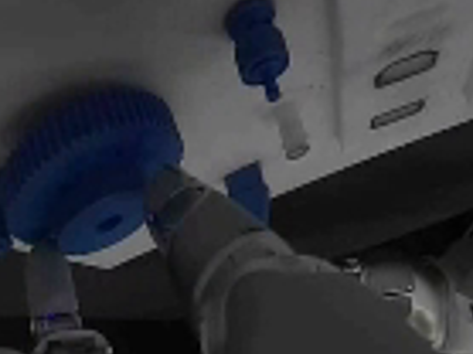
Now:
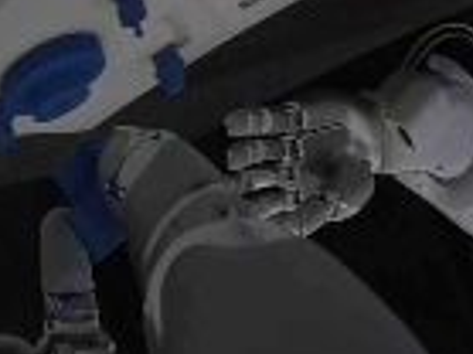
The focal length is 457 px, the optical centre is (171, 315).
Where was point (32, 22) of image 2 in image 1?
[84, 17]
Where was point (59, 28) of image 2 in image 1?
[124, 61]
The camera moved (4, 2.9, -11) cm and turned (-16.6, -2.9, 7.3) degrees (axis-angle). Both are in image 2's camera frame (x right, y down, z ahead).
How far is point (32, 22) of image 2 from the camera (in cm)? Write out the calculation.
Match in image 1: (84, 17)
Lens distortion: too large to triangulate
Estimated depth ~ 19.1 cm
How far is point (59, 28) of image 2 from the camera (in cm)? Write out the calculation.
Match in image 1: (124, 61)
Lens distortion: too large to triangulate
Estimated depth ~ 21.0 cm
